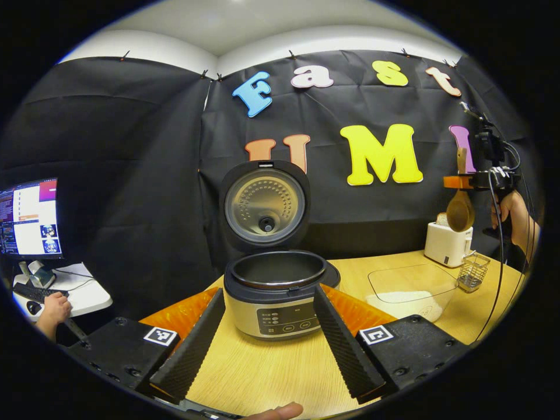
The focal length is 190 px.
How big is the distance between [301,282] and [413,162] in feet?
2.242

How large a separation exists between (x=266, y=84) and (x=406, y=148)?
0.786m

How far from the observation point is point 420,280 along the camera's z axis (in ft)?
1.309

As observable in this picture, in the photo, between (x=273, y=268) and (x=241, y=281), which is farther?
(x=273, y=268)

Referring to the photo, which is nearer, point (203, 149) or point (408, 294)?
point (408, 294)

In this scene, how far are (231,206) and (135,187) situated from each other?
2.019 feet

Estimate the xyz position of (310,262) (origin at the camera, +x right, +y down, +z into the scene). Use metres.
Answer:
(0.066, 0.130, 0.383)

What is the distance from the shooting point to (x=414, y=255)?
601 mm

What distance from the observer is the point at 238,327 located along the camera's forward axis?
0.268m

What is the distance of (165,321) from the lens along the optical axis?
7.5 cm

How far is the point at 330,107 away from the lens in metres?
0.697

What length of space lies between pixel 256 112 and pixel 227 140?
0.745 feet

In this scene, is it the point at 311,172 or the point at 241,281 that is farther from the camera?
the point at 311,172

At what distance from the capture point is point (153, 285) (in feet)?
2.232

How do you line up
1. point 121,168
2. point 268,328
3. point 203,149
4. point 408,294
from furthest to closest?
point 203,149, point 121,168, point 408,294, point 268,328

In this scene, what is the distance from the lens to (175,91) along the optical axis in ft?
2.365

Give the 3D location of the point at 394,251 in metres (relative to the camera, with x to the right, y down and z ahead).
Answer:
(0.495, 0.199, 0.676)

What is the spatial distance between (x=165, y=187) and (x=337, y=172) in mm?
789

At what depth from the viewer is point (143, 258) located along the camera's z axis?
2.196 feet

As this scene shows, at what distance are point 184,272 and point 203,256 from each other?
14.6cm

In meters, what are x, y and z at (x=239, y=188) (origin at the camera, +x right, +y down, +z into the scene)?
(-0.089, -0.053, 0.397)

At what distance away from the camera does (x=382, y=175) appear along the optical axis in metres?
0.643

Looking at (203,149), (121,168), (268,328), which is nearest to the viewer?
(268,328)
